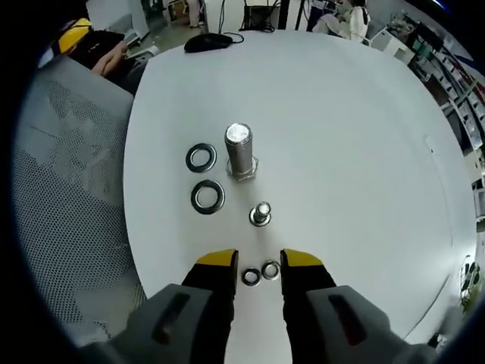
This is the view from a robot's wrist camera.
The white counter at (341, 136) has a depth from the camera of 18 centimetres.
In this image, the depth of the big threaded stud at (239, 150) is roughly 11 centimetres.
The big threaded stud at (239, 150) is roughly 2 centimetres across.
